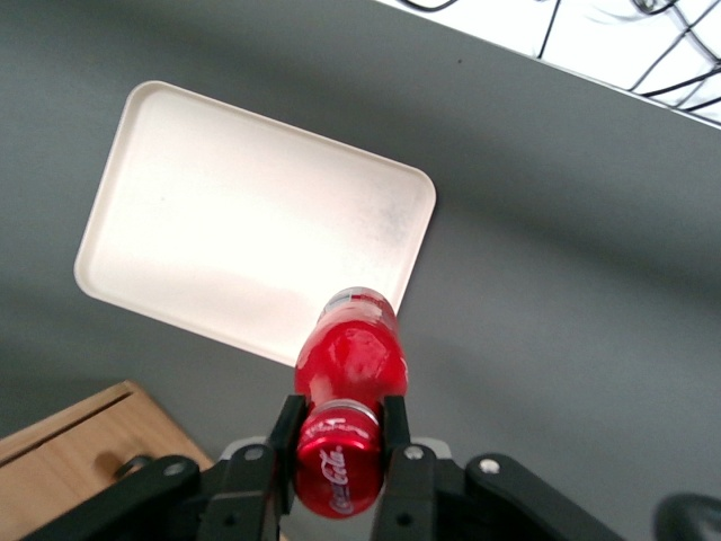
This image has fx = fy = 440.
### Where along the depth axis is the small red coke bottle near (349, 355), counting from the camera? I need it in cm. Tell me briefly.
Somewhere near 16.6 centimeters.

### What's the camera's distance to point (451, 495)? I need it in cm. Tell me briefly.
About 9.8 centimeters.

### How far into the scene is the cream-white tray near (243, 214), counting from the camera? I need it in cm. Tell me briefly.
Approximately 51.8 centimeters.

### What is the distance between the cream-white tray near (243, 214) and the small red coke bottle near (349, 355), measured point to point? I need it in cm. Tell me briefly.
Close to 39.1 centimeters.

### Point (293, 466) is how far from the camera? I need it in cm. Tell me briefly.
Maybe 12.5 centimeters.

